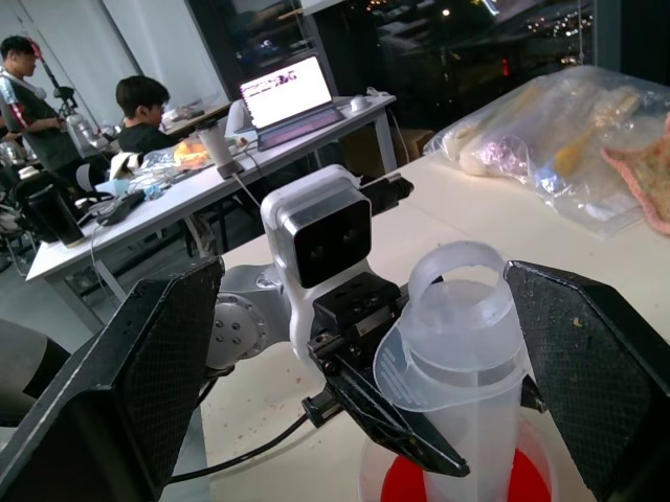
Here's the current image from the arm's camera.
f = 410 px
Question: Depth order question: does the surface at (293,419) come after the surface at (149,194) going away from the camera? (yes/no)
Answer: No

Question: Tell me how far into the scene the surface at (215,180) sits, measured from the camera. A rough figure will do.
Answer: 1383 mm

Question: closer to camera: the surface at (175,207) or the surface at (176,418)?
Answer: The surface at (176,418)

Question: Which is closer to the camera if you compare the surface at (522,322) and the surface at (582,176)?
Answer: The surface at (522,322)

